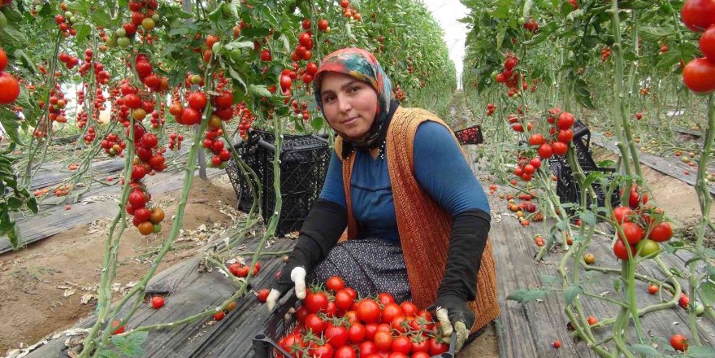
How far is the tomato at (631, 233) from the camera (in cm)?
97.5
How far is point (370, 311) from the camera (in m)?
1.373
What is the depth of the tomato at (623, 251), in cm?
100.6
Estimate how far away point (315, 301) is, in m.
1.418
